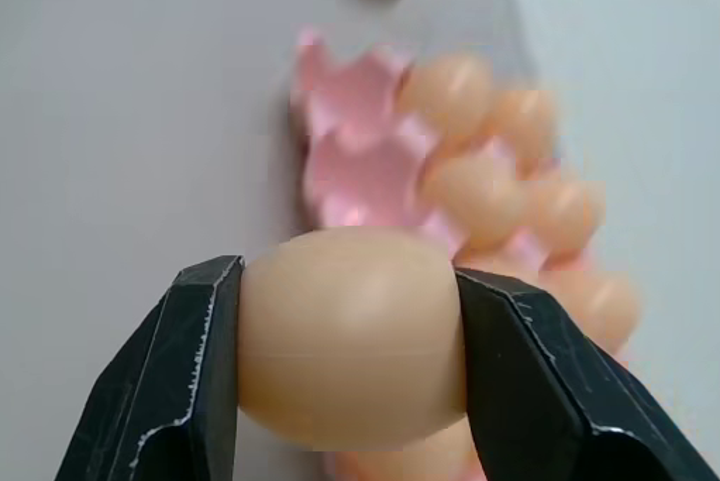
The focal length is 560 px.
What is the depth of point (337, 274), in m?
0.09
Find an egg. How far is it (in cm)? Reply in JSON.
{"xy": [351, 326], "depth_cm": 8.4}
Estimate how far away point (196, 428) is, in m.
0.06
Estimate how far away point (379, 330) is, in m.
0.08
